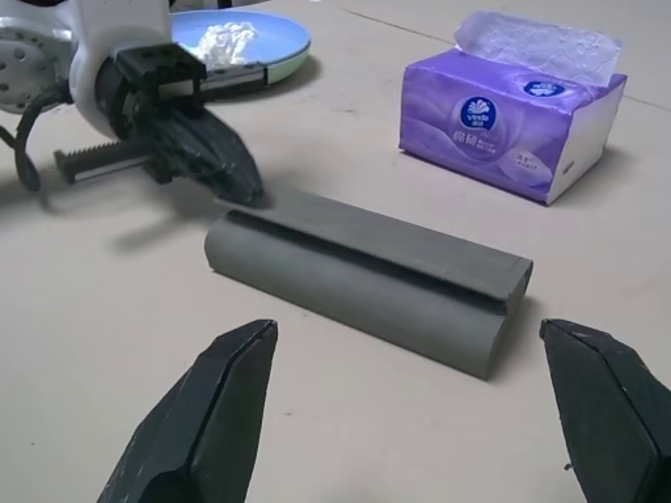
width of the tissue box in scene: 7.8 centimeters
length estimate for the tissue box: 13.9 centimeters
